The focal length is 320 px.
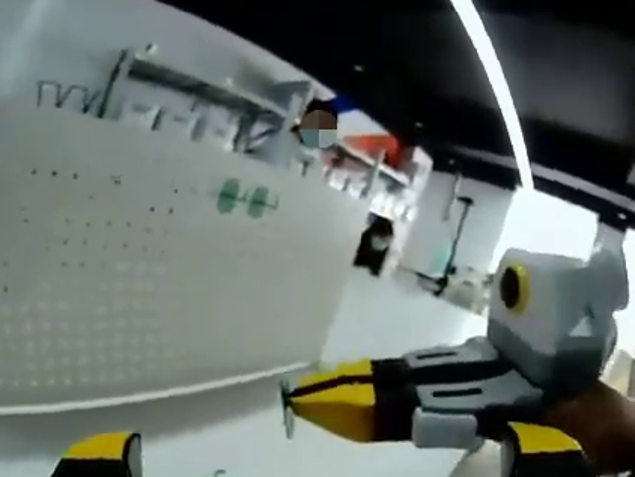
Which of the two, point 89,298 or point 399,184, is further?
point 399,184

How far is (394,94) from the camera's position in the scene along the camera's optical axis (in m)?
3.554

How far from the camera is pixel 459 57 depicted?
248.7cm

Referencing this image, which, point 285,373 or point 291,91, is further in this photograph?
point 291,91

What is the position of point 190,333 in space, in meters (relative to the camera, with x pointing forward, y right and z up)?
(0.426, -0.187, -0.134)

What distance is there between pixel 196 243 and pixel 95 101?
2562 millimetres

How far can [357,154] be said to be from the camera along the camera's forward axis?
3.707m

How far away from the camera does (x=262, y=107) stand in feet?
8.928

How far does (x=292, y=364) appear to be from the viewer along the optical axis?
620 millimetres

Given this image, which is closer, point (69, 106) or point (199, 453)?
point (199, 453)

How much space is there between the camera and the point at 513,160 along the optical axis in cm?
424.6

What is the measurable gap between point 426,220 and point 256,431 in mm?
5103

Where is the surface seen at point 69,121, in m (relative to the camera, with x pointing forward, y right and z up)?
(0.244, -0.255, 0.134)

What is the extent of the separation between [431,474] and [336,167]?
12.297ft

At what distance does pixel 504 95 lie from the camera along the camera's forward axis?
2.346 meters

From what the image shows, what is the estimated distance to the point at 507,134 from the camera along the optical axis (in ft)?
11.773

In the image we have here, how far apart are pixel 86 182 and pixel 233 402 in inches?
15.40

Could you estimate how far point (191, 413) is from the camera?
0.395 meters

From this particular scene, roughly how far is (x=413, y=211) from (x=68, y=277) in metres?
5.236

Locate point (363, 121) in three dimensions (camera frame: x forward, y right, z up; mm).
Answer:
(4375, 650, 1706)

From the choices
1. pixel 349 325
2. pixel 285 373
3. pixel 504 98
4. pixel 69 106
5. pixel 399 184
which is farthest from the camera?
pixel 399 184

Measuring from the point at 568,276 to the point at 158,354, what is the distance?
46.4 centimetres

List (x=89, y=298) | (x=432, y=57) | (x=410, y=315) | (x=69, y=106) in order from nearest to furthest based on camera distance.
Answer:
(x=89, y=298)
(x=410, y=315)
(x=69, y=106)
(x=432, y=57)
